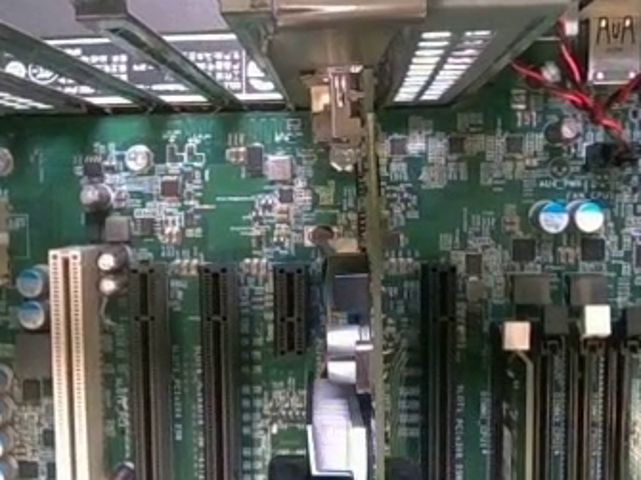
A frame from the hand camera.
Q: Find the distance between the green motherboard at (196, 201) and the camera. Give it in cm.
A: 21.2 cm
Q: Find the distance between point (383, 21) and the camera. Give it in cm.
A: 10.7 cm
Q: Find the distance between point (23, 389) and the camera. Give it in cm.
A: 21.4 cm
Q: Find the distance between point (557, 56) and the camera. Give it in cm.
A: 19.4 cm
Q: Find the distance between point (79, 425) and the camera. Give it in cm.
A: 20.3 cm
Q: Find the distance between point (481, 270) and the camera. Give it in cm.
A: 21.0 cm
